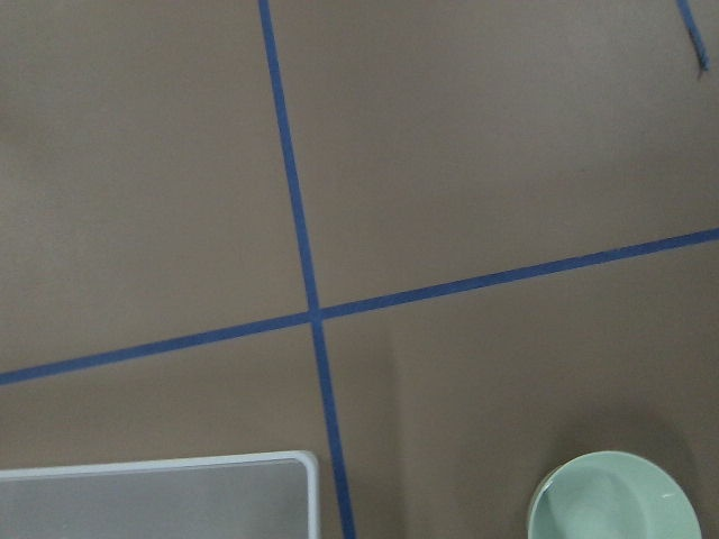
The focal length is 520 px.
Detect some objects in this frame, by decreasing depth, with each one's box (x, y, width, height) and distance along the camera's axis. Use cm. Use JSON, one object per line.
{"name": "gray tray", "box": [0, 451, 319, 88], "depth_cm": 38.5}
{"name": "light green cup", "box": [528, 451, 173, 88], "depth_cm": 38.5}

